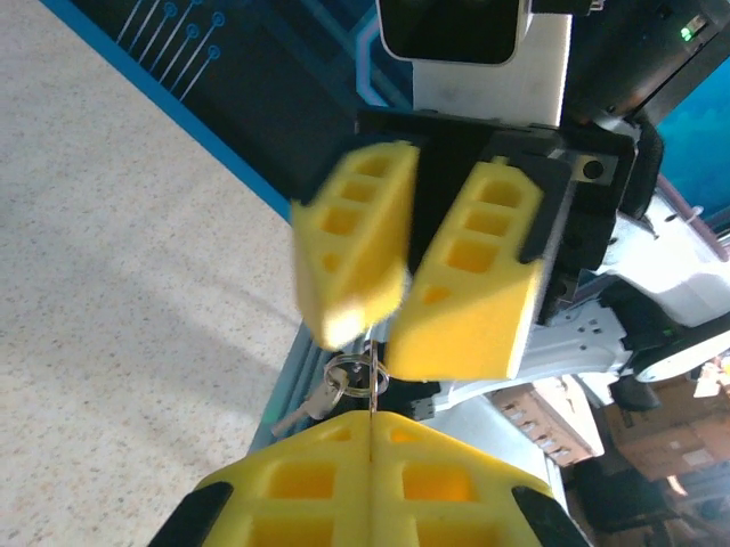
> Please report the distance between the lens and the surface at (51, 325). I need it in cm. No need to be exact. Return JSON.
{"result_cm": 36}
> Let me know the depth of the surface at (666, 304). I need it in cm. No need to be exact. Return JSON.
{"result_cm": 37}
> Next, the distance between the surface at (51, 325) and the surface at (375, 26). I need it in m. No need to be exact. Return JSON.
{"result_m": 0.50}
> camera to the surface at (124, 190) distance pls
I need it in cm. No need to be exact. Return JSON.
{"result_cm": 49}
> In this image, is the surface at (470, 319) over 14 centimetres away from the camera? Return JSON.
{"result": false}
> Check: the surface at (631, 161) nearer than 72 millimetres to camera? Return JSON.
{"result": false}
